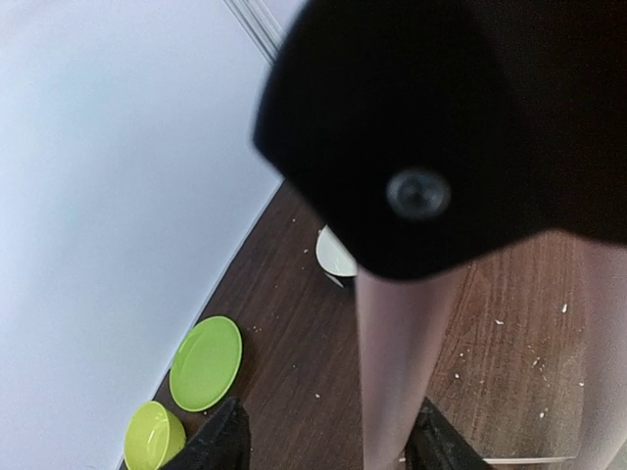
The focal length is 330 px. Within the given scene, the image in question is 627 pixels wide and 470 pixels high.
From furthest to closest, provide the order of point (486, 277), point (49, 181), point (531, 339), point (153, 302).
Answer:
1. point (153, 302)
2. point (49, 181)
3. point (486, 277)
4. point (531, 339)

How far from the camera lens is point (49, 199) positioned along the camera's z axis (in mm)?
368

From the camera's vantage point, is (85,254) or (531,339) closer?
(531,339)

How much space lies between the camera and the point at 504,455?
0.208 m

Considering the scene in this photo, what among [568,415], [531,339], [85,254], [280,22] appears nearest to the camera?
[568,415]

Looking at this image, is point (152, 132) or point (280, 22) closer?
point (152, 132)

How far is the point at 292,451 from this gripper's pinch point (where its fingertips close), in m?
0.274

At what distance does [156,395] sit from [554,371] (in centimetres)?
56.5

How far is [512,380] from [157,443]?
468 millimetres

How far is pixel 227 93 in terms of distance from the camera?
58.8 cm

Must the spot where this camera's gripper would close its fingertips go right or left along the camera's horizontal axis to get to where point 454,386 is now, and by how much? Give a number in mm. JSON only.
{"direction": "right", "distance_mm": 122}

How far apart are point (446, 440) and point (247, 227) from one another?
0.607 metres

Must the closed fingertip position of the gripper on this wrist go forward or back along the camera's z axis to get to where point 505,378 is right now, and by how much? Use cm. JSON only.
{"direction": "forward", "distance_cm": 15.7}

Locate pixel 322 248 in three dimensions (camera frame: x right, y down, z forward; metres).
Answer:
(0.001, 0.003, 0.392)

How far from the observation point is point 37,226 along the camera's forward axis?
1.168ft

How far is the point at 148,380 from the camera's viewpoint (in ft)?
1.601

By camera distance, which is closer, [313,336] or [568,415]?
[568,415]

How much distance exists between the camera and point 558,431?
194 mm

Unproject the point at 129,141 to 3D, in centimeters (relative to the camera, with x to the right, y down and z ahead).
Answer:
(-31.3, -16.9, 45.8)

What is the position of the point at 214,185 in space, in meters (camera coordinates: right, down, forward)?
(-0.200, -0.111, 0.583)

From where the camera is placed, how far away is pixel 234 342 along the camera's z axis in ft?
1.439

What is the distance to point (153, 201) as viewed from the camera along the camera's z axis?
0.497 meters

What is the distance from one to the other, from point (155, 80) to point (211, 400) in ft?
1.708

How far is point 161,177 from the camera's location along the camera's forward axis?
0.505 metres

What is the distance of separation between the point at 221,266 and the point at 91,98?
0.382m

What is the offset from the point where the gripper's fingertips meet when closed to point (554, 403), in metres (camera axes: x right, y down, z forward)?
(0.196, 0.082, 0.117)

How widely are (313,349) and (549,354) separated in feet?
0.847
